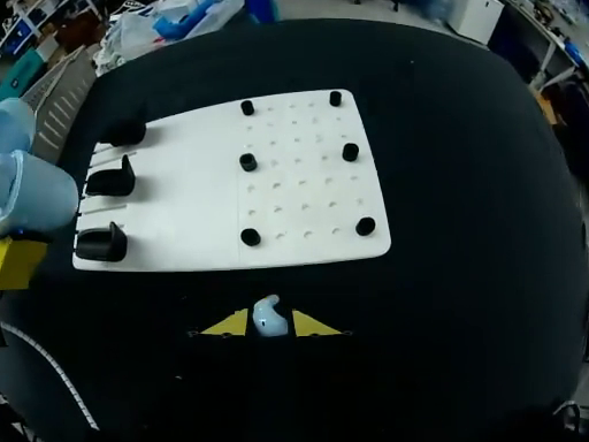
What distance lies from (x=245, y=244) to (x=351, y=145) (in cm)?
10.9

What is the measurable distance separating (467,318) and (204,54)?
16.60 inches

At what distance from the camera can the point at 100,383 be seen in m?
0.141

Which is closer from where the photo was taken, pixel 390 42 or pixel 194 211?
pixel 194 211

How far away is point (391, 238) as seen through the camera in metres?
0.176

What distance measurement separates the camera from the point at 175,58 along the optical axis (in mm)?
265

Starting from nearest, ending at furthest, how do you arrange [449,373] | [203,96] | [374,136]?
[449,373] → [374,136] → [203,96]

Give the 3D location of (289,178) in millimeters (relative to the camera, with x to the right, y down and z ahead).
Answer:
(-4, -32, 186)

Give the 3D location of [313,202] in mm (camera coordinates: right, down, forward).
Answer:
(14, -14, 179)

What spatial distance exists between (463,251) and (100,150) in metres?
0.390

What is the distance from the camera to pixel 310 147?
0.193 m

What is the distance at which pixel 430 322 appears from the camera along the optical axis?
0.155 meters

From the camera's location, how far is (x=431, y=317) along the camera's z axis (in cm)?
15.7

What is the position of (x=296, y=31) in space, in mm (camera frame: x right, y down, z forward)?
(9, -263, 263)

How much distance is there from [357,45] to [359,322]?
31.4cm

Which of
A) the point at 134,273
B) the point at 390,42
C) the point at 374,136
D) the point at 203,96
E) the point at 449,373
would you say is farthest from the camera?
the point at 390,42

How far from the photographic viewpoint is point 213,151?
197 millimetres

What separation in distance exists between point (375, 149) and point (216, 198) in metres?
0.141

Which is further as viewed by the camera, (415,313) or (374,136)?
(374,136)

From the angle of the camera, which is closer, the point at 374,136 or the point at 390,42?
the point at 374,136

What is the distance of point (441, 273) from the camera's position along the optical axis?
0.544 ft

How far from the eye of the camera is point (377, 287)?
167 mm

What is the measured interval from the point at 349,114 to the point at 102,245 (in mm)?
237
